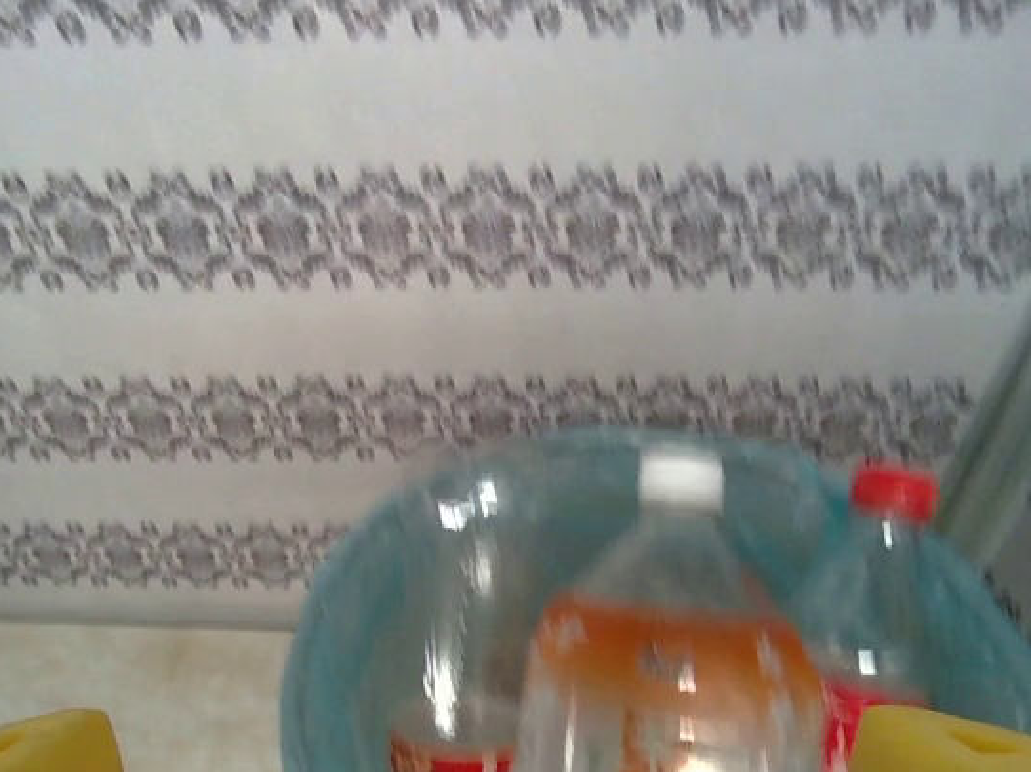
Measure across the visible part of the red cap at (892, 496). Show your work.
Physical size ≈ 1.8 cm
Opposite edges: (889, 512), (899, 468)
Size in the image = √((899 - 889)² + (512 - 468)²) = 45 px
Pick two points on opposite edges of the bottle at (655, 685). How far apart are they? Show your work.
Physical size ≈ 9.4 cm
Opposite edges: (529, 676), (822, 698)
Size in the image = √((822 - 529)² + (698 - 676)²) = 294 px
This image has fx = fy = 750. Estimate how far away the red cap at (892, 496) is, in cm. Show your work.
Depth = focal length × physical size / size in the image = 750 × 1.8 / 45 = 30.0 cm
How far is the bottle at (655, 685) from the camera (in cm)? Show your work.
Depth = focal length × physical size / size in the image = 750 × 9.4 / 294 = 24.0 cm
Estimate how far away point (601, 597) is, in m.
0.256
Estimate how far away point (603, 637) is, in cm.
24.3
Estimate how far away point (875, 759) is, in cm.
8.9
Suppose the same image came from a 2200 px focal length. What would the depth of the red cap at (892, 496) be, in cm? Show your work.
Depth = focal length × physical size / size in the image = 2200 × 1.8 / 45 = 88.0 cm
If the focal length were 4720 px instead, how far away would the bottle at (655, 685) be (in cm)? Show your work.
Depth = focal length × physical size / size in the image = 4720 × 9.4 / 294 = 150.9 cm
